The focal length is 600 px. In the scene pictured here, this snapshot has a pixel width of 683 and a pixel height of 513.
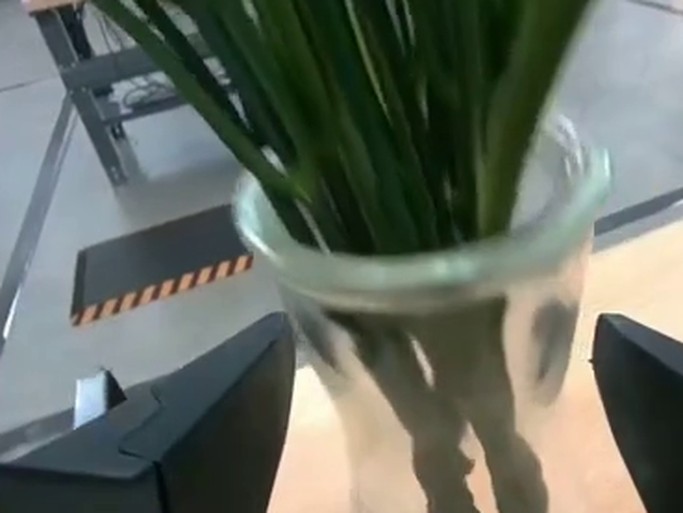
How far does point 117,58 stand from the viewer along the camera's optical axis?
2423 mm

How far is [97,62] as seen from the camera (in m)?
2.404

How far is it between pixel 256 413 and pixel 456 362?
35mm

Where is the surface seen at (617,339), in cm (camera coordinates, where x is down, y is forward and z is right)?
(1.4, 9.4, 4.5)

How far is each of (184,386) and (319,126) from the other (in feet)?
0.136

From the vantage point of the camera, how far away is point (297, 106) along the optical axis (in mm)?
89

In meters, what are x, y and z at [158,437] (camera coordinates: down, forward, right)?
(0.019, 0.065, -0.019)

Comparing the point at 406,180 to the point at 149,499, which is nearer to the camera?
the point at 149,499

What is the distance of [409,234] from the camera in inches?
3.90

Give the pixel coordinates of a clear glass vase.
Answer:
[424, 284]

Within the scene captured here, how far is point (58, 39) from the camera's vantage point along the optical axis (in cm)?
228.6

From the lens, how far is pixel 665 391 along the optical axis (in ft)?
0.263

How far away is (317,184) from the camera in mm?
96

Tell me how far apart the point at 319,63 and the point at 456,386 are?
0.191ft

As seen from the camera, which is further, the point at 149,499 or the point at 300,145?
the point at 300,145

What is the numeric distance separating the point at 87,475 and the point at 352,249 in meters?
0.059

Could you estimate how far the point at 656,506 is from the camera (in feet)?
0.276
